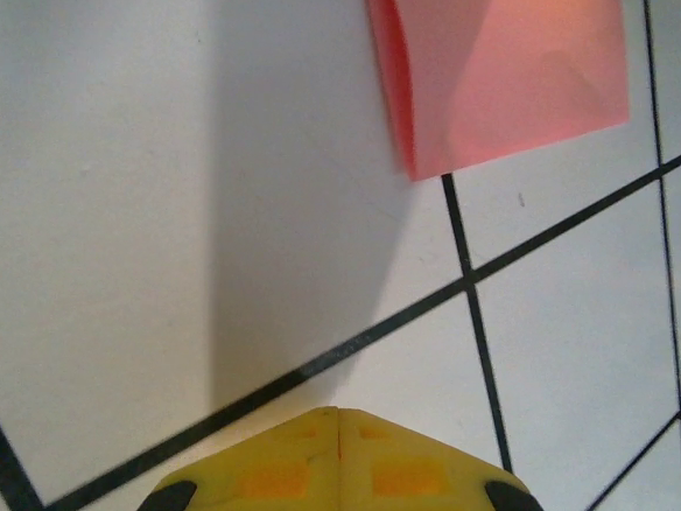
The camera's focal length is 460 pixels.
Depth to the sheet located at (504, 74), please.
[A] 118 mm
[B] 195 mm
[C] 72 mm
[A] 118 mm
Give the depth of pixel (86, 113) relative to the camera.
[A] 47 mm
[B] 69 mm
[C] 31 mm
[B] 69 mm
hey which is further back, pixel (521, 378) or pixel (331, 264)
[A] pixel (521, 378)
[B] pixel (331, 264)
[A] pixel (521, 378)
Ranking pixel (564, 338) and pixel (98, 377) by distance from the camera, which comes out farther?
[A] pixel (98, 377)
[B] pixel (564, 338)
[B] pixel (564, 338)
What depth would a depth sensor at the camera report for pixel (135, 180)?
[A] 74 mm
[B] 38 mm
[A] 74 mm
